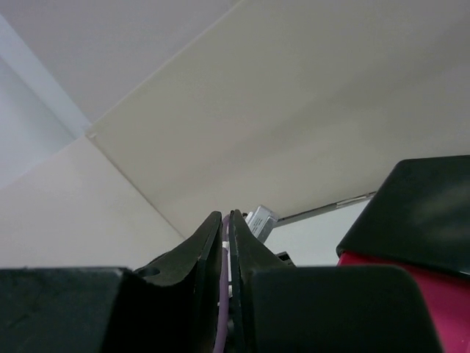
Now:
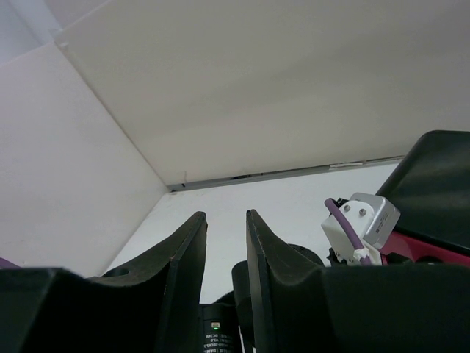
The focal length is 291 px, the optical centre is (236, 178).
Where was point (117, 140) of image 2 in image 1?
[142, 208]
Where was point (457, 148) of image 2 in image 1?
[420, 172]
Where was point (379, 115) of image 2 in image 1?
[367, 151]
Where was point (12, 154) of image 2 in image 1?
[55, 233]
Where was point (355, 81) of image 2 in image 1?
[338, 126]
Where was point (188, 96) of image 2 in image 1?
[198, 161]
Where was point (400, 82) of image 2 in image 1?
[377, 121]
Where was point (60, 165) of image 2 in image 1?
[95, 238]
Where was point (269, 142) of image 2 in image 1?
[276, 190]
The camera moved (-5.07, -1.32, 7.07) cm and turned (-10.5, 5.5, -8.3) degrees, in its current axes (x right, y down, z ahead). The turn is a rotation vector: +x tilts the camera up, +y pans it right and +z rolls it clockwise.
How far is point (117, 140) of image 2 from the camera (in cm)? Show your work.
Match in image 1: (142, 208)
Lens distortion: small
With the camera's turn undone = (142, 208) rotated by (10.5, -5.5, 8.3) degrees = (110, 138)
Shift in x = 110 − 117 = -7 px, too small to triangulate
Estimated depth ≈ 93.6 cm
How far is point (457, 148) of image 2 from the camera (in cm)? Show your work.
Match in image 1: (420, 172)
Lens distortion: small
With the camera's turn undone = (420, 172) rotated by (10.5, -5.5, 8.3) degrees = (388, 144)
Shift in x = 388 − 457 = -69 px
Pixels from centre = 388 − 236 = 152 px
Depth = (focal length × move right − pixels from centre × move ahead) ÷ shift = (291 × (-5.07) − 152 × 7.07) ÷ (-69) = (-1475.37 − 1074.64) ÷ (-69) = -2550.01 ÷ (-69) = 37.0 cm
